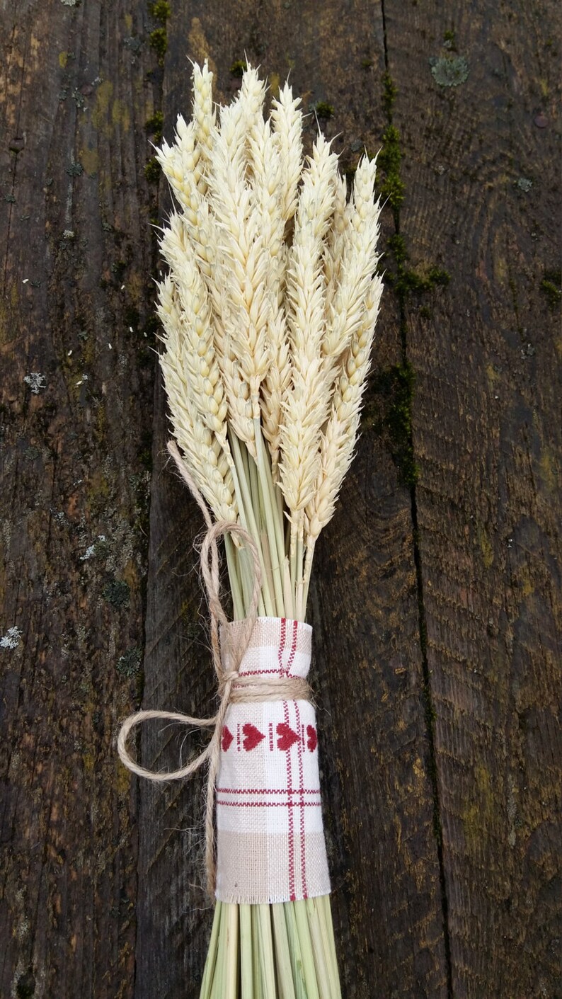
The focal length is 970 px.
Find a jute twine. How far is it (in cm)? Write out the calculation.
Pixel: (225, 677)
Edges: (177, 449), (209, 893)
Size in pixels = √((209 - 177)² + (893 - 449)²) = 445 px
True size ≈ 15.7 cm
Distance = focal length · true size / size in pixels = 970 · 15.7 / 445 = 34.2 cm
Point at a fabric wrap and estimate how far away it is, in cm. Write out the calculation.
Pixel: (270, 779)
Edges: (270, 901), (272, 617)
Size in pixels = √((272 - 270)² + (901 - 617)²) = 284 px
True size ≈ 9.9 cm
Distance = focal length · true size / size in pixels = 970 · 9.9 / 284 = 33.8 cm
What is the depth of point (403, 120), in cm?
43.6
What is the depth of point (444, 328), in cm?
41.9
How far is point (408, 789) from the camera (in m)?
0.377
